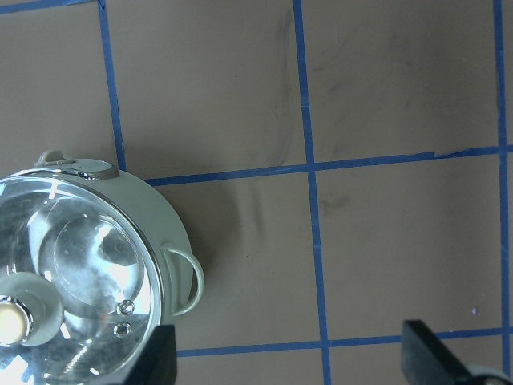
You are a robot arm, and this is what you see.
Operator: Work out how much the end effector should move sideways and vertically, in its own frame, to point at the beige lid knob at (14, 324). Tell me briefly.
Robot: Go 8.4 inches to the left and 2.5 inches down.
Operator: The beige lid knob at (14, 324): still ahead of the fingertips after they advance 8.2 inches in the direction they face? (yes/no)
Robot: No.
